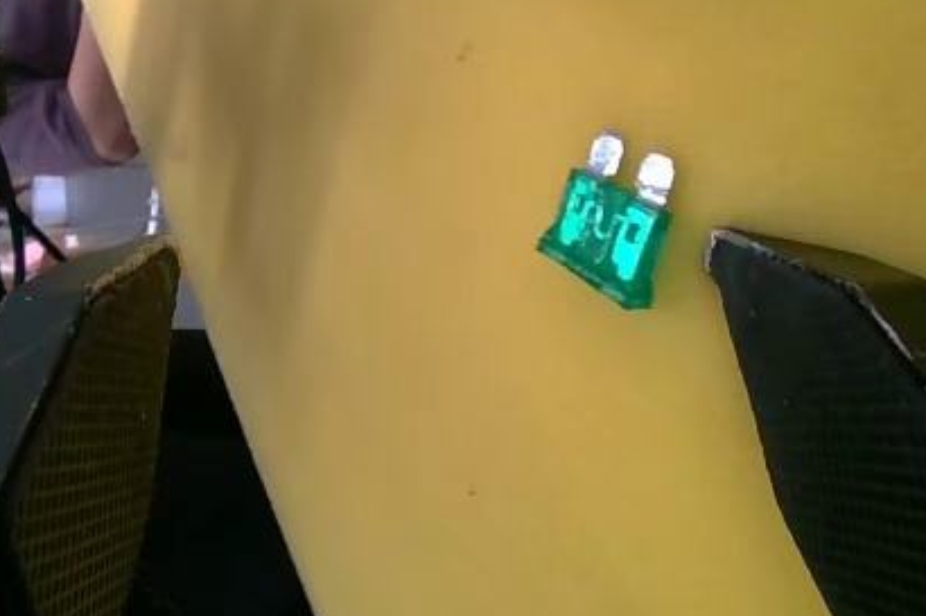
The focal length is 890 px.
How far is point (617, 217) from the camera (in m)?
0.113
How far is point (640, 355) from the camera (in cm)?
11.1
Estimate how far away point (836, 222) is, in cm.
8.6
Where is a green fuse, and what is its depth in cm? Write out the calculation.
Location: (604, 231)
Edges: (589, 284), (646, 161)
Span in pixels = √((646 - 589)² + (284 - 161)²) = 136 px
Real span ≈ 1.8 cm
Distance from the camera = focal length × real span / span in pixels = 890 × 1.8 / 136 = 11.8 cm
